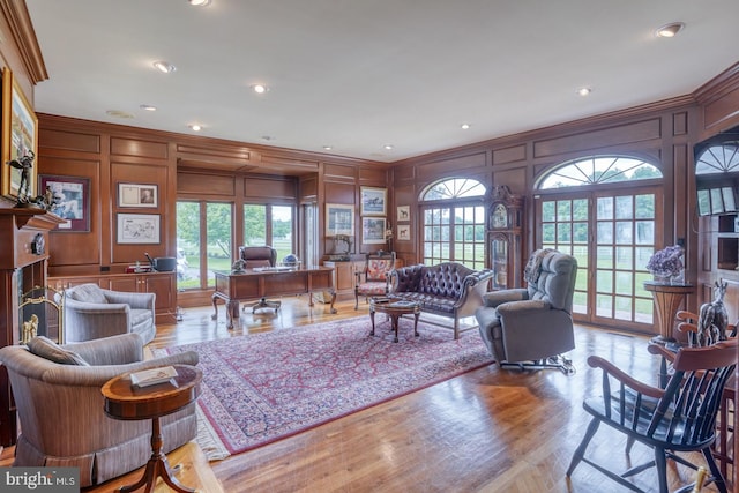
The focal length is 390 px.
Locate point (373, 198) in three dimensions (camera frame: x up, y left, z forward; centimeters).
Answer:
(105, -9, 835)

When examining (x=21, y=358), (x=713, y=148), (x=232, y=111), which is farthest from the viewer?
(x=232, y=111)

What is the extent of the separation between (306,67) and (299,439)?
3186mm

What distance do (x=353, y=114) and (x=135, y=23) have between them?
2.73 m

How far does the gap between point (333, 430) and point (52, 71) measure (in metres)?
4.24

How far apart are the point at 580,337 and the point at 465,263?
2.50 meters

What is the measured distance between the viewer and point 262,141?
21.8ft

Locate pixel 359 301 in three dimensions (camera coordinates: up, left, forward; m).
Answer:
(-1.09, 0.19, 7.61)

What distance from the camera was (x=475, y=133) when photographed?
613 centimetres

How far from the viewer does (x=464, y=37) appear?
311cm

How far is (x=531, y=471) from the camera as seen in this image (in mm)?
2182

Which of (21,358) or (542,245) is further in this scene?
(542,245)

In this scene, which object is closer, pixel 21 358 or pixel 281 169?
pixel 21 358

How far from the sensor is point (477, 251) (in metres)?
6.88

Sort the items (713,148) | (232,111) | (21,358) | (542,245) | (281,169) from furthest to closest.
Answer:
(281,169)
(542,245)
(232,111)
(713,148)
(21,358)

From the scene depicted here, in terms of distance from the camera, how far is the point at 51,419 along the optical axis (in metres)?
1.96

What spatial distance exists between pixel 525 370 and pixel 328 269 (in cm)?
359

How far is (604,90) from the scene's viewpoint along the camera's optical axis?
4.26m

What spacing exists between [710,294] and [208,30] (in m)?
5.57

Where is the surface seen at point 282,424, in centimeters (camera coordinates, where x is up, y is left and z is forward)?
(-126, 62, 274)

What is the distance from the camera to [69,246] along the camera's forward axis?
5.39 meters

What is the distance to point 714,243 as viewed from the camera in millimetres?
4215
